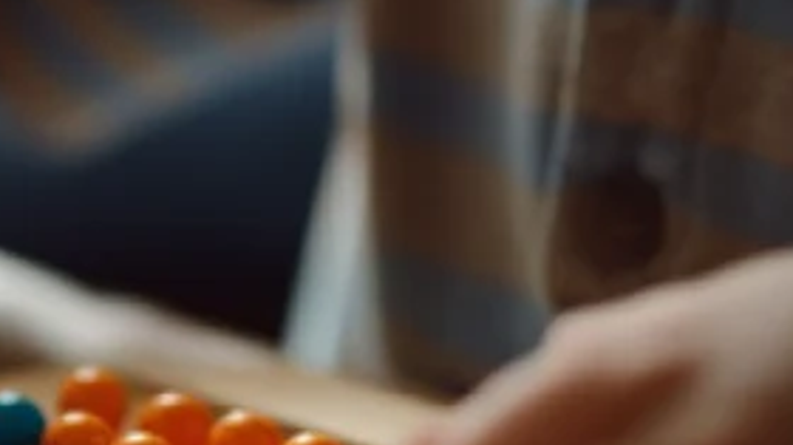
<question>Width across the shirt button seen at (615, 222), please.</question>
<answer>0.015 meters.</answer>
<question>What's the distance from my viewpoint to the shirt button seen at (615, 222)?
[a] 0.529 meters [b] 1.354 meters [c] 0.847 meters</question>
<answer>[a]</answer>
